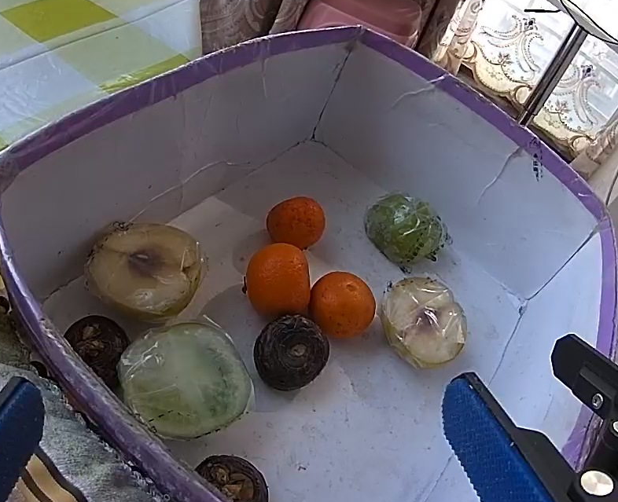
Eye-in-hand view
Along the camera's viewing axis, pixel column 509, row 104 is 1.70 m out.
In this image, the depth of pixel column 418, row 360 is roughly 0.28 m.
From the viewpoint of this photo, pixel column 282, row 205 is 0.31 m away.
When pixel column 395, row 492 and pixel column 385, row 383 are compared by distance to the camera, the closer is pixel column 395, row 492.
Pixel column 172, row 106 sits 0.24 m from the camera.
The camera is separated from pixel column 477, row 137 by 0.35 m.
